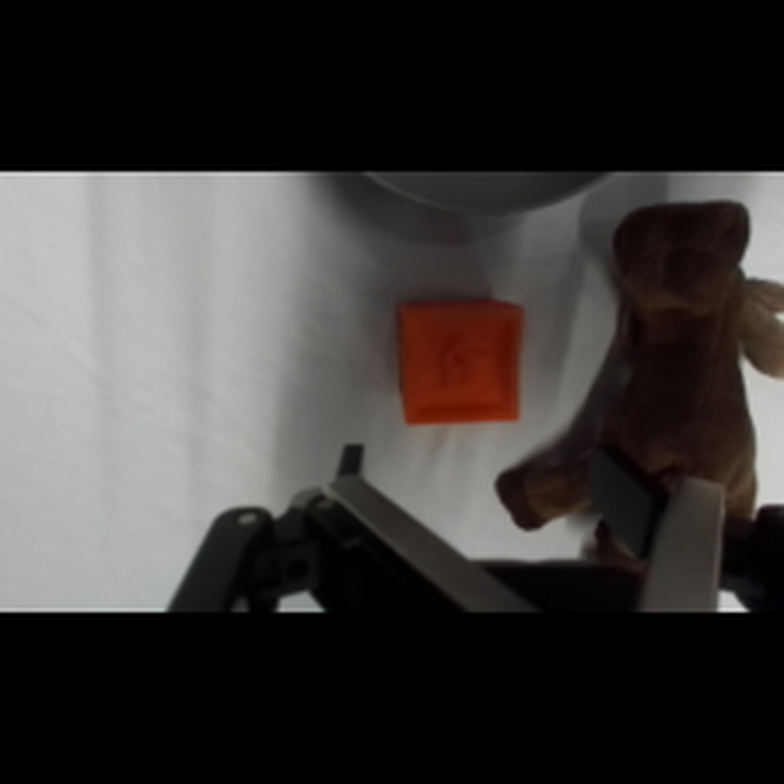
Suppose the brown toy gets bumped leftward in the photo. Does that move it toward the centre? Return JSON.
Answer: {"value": "yes"}
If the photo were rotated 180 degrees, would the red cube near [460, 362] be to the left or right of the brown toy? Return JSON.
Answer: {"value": "right"}
